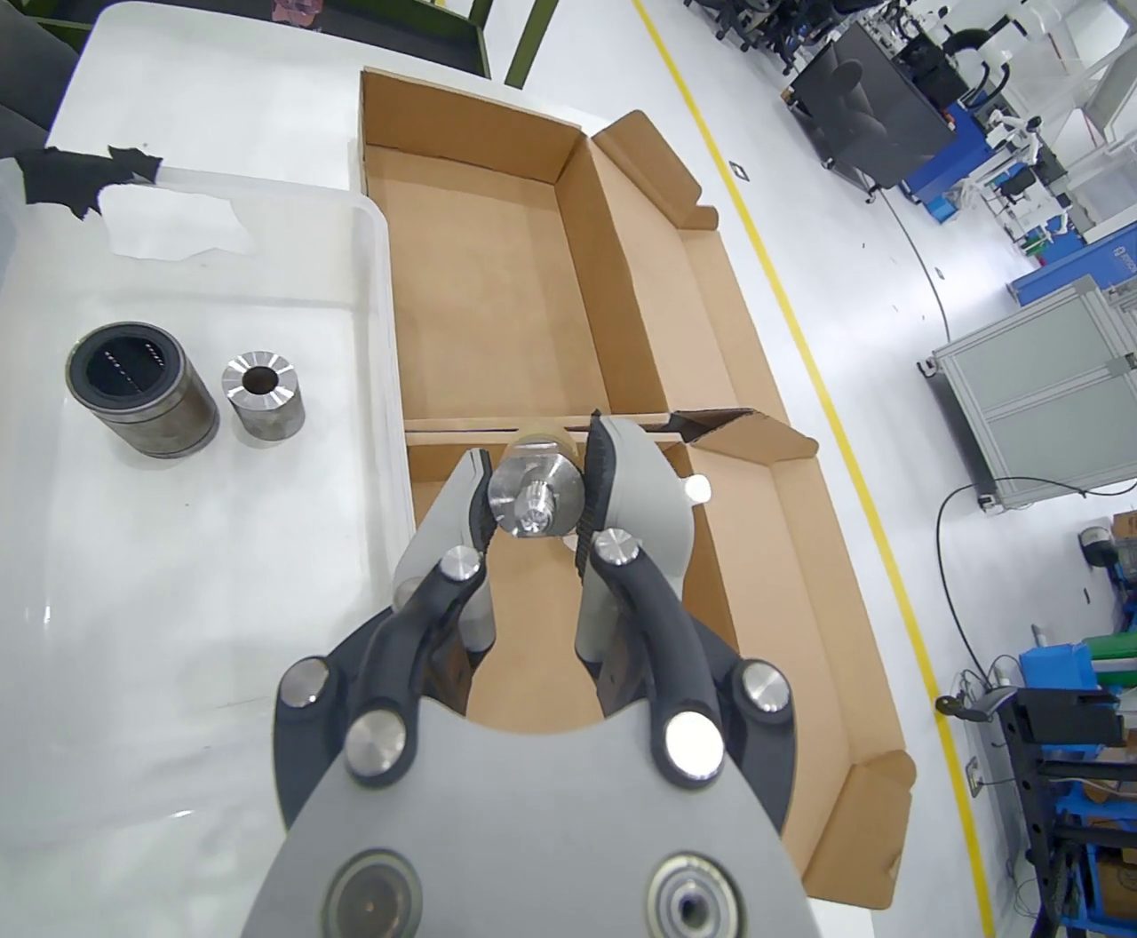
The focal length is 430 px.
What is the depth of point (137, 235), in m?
0.23
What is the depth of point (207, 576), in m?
0.24
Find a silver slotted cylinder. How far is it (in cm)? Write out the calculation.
Location: (258, 382)
Edges: (252, 352), (274, 440)
Apparent span = sqrt((274 - 252)**2 + (440 - 352)**2) = 91 px
Physical span ~ 5.7 cm
Distance from the camera = focal length * physical span / apparent span = 430 * 5.7 / 91 = 26.9 cm
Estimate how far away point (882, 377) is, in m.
2.17
